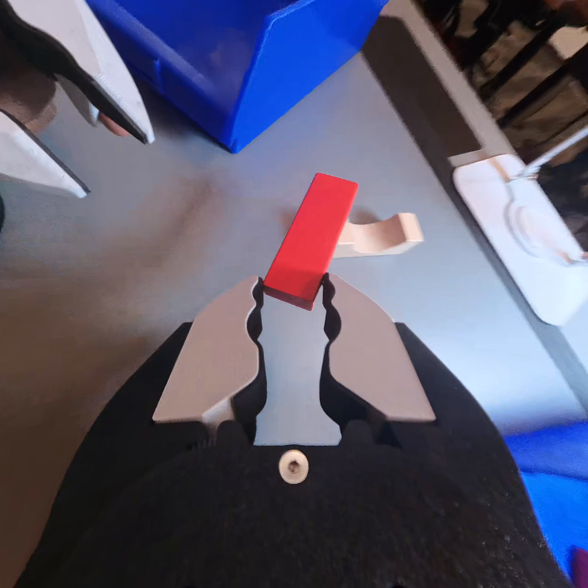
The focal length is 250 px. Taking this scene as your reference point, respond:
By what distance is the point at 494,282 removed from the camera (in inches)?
11.20

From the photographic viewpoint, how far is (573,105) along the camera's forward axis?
7.949 feet

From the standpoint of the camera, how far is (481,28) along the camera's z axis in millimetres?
1459

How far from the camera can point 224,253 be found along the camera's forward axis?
0.634 feet

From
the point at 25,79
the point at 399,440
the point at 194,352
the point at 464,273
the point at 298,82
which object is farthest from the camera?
the point at 464,273

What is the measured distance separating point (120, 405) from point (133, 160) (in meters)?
0.199

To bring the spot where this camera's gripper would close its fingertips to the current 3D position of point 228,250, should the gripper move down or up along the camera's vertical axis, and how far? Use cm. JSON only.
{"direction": "up", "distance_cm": 2.6}

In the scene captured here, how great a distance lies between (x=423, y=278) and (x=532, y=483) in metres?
0.203

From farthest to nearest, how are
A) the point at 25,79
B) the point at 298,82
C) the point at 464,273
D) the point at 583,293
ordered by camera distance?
the point at 583,293 → the point at 464,273 → the point at 298,82 → the point at 25,79

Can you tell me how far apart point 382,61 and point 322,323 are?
1.261 feet

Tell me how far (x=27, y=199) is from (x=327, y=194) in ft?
0.641

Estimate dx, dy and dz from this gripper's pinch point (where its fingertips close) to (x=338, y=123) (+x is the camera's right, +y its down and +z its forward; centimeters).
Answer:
(5.0, -18.3, 13.3)

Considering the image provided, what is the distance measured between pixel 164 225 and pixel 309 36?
17.2cm

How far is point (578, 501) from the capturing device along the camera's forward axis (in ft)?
0.756

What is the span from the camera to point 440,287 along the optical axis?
25.5 cm

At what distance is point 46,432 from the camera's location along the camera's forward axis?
0.133 metres

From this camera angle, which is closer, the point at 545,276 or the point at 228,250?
the point at 228,250

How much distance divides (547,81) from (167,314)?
2031 mm

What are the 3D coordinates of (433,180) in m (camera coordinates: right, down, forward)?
(0.171, -0.139, 0.302)

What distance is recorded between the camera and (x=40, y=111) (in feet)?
0.443

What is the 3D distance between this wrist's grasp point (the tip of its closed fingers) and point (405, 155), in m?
0.259

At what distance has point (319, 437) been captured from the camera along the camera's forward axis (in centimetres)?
17.7

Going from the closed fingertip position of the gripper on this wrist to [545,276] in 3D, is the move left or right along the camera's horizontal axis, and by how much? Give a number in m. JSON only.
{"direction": "right", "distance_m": 0.318}

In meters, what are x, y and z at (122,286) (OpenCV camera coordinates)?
(-0.114, -0.005, 0.164)

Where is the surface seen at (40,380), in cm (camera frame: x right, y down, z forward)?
(-14.2, 4.8, 13.8)

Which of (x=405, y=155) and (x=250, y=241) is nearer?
(x=250, y=241)
